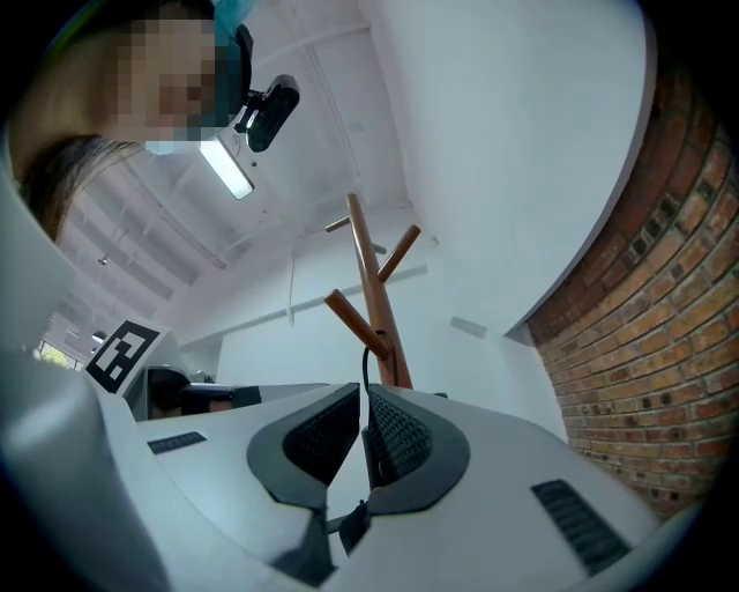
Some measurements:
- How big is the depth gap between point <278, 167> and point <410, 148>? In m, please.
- 0.26 m
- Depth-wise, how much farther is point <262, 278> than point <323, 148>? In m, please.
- 0.44 m
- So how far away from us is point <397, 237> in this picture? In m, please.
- 1.55 m
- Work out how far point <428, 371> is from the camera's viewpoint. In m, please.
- 0.92 m
